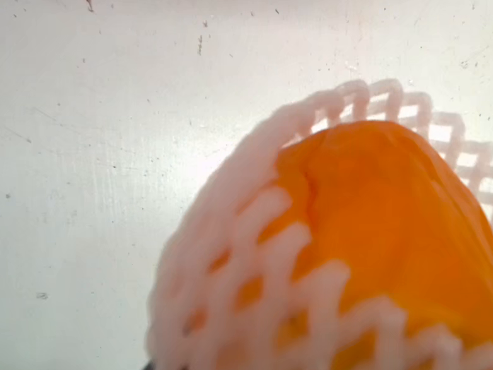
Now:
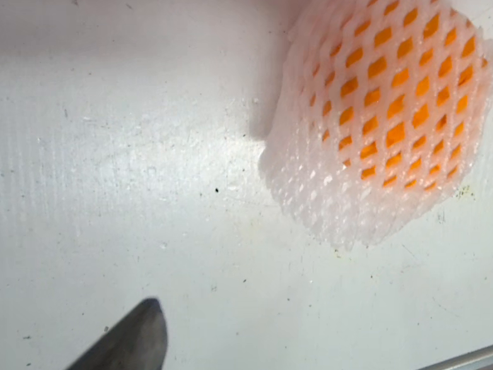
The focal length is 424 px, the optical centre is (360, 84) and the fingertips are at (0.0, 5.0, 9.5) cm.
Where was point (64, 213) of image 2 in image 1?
[185, 188]
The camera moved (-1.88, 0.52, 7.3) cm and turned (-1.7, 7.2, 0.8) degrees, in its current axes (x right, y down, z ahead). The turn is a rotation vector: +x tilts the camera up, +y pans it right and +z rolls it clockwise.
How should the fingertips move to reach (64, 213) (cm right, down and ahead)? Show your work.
Same point in image 1: (185, 188)
Lens distortion: small
With the camera's turn undone = (185, 188) rotated by (1.7, -7.2, -0.8) degrees = (122, 184)
Parallax in x = 122 - 64 = 58 px
Pixels from centre = 122 - 360 = -238 px
Depth = (focal length * move right - pixels from centre * move ahead) / parallax = (424 * (-1.88) - (-238) * 7.3) / 58 = (-797.12 - (-1737.4)) / 58 = 940.28 / 58 = 16.2 cm
Right of the camera: about -11.3 cm
Down from the camera: about 4.7 cm
From the fingertips = (right, down, depth) - fingertips = (-11.3, 4.7, 16.2) - (0.0, 5.0, 9.5) = (-11.3, -0.3, 6.7) cm
Between the fingers? no
